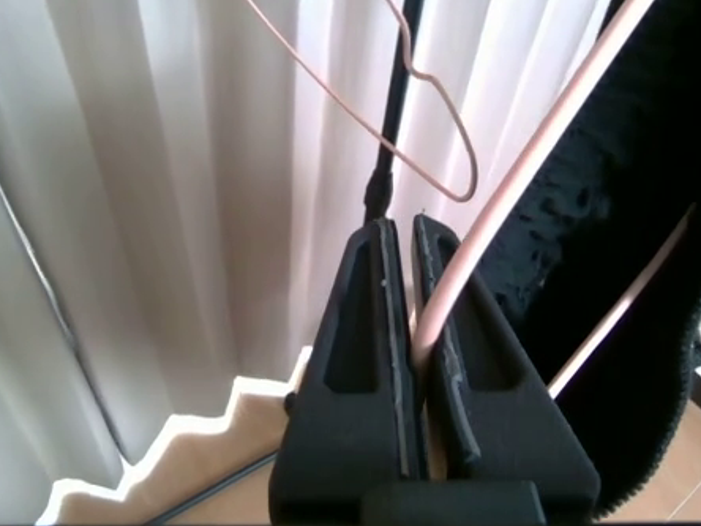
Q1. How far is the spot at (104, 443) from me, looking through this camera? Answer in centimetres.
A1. 102.6 centimetres.

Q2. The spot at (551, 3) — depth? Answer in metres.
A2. 0.941 metres.

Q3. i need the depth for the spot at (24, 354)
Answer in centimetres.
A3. 79.1 centimetres.

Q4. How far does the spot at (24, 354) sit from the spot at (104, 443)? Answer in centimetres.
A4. 32.1 centimetres.

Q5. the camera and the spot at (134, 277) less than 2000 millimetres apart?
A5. Yes.

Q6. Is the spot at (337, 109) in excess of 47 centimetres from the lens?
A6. Yes.

